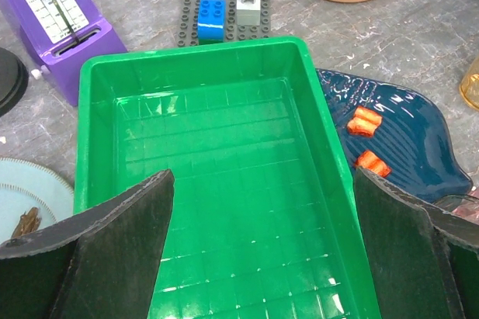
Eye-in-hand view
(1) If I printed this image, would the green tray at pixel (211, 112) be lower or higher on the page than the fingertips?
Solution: Higher.
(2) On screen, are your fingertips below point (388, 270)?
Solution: No.
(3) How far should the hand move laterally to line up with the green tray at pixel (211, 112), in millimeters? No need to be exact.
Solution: 65 millimeters to the left.
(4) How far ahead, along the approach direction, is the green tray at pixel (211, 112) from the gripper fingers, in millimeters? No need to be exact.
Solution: 200 millimeters.
